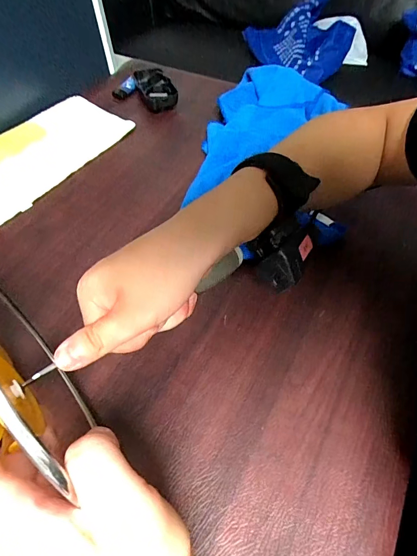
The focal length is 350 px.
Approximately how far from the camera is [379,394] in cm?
29.2

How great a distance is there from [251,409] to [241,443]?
0.027 meters

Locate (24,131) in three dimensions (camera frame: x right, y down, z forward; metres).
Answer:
(-0.268, -0.213, 0.507)

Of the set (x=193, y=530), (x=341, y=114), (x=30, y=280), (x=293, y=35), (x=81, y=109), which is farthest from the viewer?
(x=293, y=35)

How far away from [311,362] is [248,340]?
0.057 metres

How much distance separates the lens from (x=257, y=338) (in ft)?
1.041

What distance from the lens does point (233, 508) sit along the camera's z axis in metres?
0.242

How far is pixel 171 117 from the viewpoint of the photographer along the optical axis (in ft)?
1.845

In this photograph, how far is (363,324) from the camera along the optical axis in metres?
0.333

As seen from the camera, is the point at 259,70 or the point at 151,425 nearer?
the point at 151,425

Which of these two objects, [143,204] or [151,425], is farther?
[143,204]

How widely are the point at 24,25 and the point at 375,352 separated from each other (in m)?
0.687

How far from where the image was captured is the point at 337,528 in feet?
0.767

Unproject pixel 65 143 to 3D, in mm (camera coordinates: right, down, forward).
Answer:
(-212, -199, 516)

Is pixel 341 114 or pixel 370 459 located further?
pixel 341 114

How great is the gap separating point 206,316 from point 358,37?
1.578m

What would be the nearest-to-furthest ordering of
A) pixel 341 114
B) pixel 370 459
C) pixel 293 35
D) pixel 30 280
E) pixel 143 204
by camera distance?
1. pixel 370 459
2. pixel 341 114
3. pixel 30 280
4. pixel 143 204
5. pixel 293 35

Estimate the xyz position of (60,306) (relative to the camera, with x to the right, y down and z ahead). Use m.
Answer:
(-0.147, 0.028, 0.345)

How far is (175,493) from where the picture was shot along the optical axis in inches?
9.71

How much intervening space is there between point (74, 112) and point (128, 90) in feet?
0.364

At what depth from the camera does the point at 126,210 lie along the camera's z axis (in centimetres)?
43.4

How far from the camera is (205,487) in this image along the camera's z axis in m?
0.250

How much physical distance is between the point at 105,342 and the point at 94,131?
0.436 m
